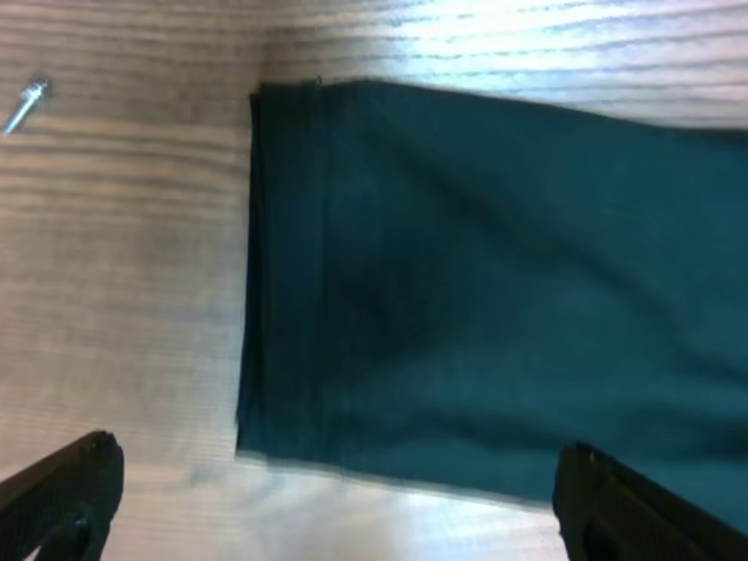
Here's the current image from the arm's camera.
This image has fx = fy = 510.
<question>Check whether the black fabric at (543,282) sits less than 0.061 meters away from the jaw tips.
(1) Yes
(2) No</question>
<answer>2</answer>
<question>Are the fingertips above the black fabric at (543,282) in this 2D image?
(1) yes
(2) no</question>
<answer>2</answer>
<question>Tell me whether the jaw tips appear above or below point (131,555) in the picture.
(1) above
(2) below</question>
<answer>1</answer>
